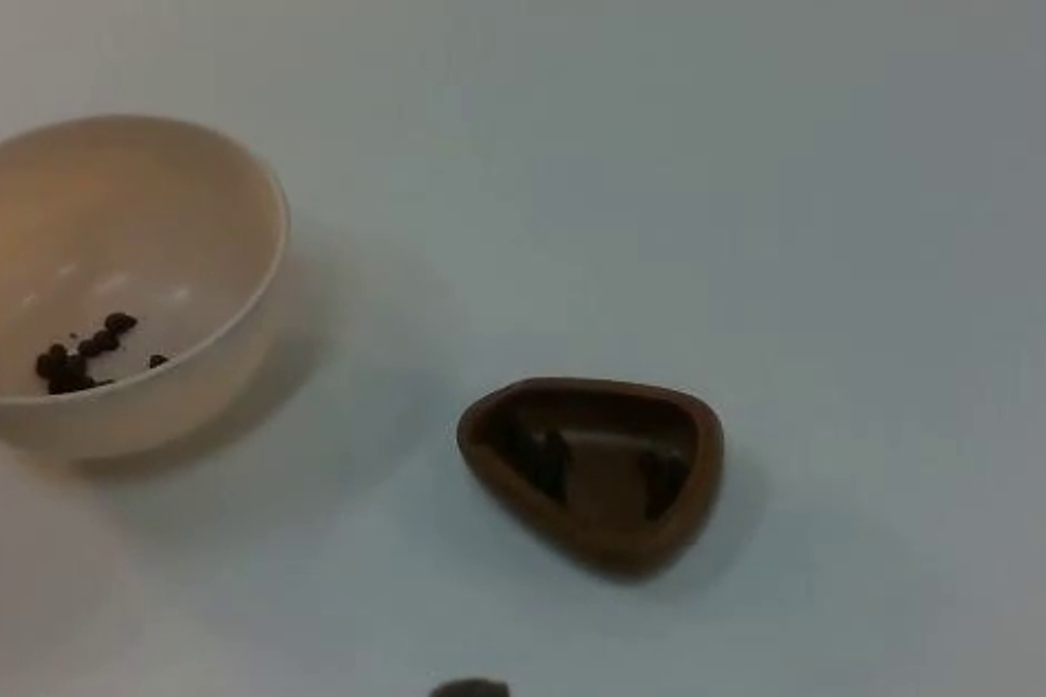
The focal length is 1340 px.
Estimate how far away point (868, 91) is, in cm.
62.6
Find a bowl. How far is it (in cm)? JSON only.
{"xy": [84, 228], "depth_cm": 53.4}
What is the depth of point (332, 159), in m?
0.60
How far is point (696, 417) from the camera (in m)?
0.47
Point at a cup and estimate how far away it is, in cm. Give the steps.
Location: (599, 541)
Edge pixels: (464, 458), (718, 491)
Size in the image = √((718 − 464)² + (491 − 458)²) = 256 px
True size ≈ 8.9 cm
Depth = focal length × true size / size in the image = 1340 × 8.9 / 256 = 46.6 cm
